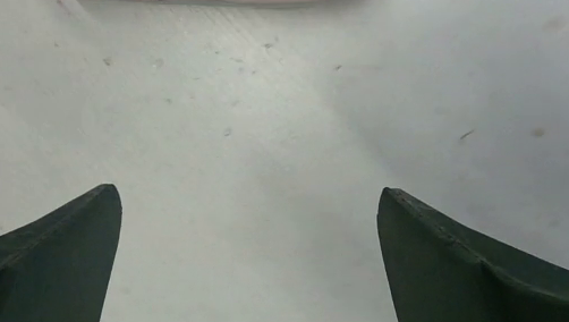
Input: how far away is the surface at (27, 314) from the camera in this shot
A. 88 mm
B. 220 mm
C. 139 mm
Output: A.
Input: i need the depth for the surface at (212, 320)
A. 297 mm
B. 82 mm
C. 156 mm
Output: A.
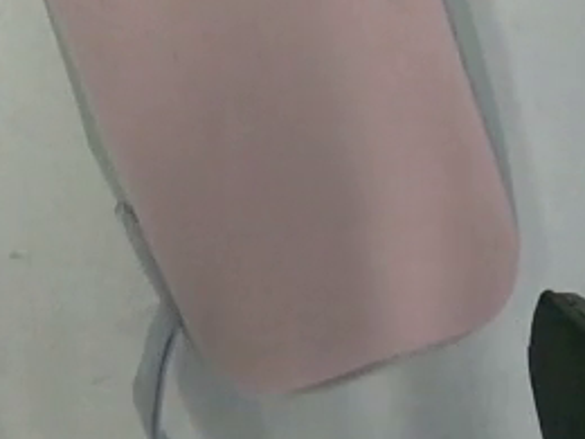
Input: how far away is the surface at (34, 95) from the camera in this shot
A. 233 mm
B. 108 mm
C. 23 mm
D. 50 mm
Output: A.
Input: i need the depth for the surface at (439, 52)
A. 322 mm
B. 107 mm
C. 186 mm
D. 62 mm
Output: C.
